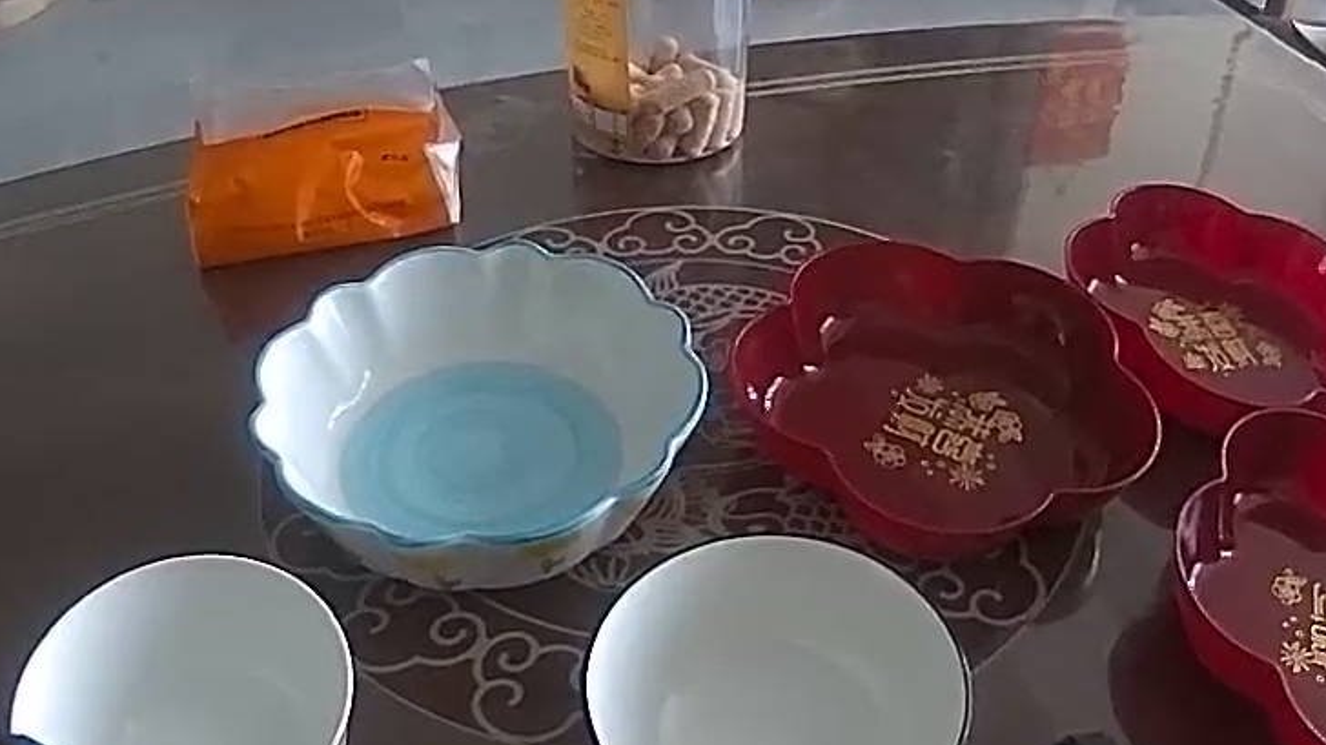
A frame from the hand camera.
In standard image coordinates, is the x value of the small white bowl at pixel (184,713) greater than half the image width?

no

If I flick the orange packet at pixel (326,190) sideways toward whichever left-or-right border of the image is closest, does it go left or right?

left

